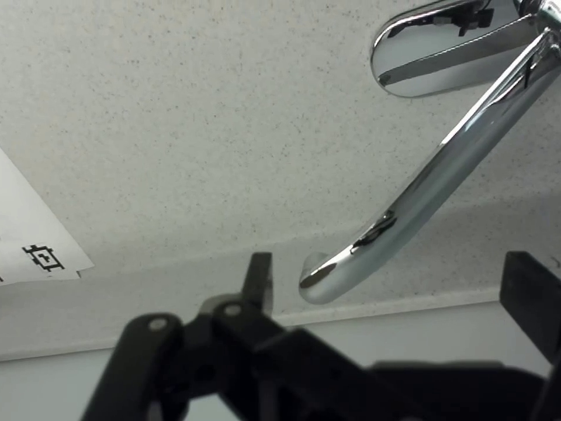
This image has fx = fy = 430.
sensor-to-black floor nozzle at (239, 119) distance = Not in the image
nozzle (x, y) = (435, 178)
